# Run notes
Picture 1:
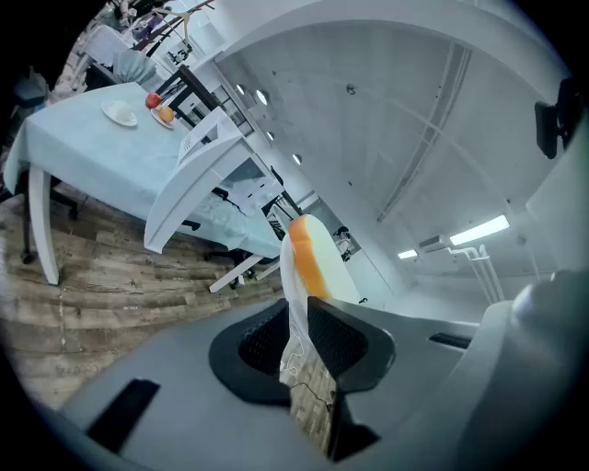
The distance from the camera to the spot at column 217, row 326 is 2.4 inches.
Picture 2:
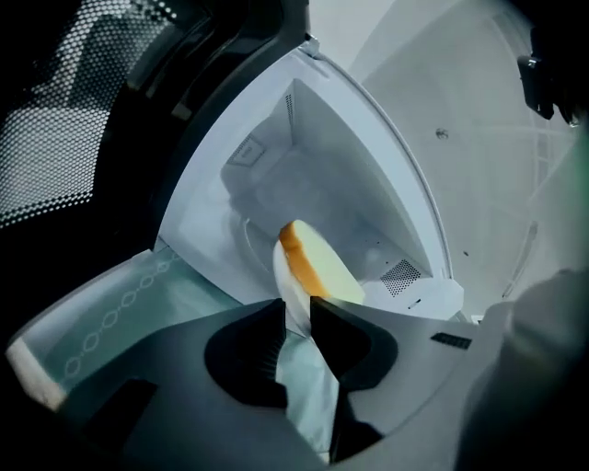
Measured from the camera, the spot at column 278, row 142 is 10.3 inches away.
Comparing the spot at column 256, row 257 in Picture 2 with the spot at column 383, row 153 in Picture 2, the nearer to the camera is the spot at column 383, row 153 in Picture 2.
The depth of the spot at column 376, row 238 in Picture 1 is 193.2 inches.
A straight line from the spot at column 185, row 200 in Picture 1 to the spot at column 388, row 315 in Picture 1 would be 9.6 inches long.
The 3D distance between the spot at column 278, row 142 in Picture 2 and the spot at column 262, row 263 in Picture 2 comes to 9.7 inches.
